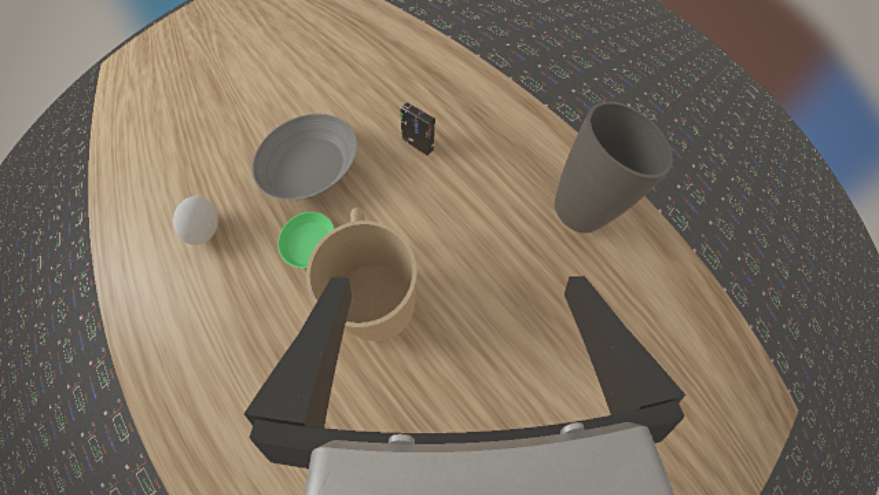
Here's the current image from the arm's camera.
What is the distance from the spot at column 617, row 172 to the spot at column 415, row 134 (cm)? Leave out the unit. 23.1
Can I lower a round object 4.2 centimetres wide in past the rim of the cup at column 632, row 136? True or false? True
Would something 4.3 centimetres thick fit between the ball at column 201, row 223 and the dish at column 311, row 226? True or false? True
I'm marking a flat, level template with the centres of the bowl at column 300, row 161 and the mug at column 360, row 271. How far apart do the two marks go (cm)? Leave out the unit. 18.8
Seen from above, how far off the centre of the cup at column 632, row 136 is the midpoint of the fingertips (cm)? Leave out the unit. 23.8
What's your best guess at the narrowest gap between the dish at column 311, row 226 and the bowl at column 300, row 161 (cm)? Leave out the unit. 1.5
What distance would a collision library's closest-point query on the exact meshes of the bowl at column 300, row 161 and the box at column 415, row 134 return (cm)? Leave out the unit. 5.7
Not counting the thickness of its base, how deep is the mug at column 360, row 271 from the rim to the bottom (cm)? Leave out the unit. 8.2
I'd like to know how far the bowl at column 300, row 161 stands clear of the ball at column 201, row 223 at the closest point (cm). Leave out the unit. 5.9
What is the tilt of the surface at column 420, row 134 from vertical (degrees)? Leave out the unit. 0
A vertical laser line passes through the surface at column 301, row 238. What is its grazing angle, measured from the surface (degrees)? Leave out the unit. 90
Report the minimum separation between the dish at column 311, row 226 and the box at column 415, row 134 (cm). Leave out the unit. 14.0
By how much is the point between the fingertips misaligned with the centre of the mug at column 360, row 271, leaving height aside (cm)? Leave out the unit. 7.9
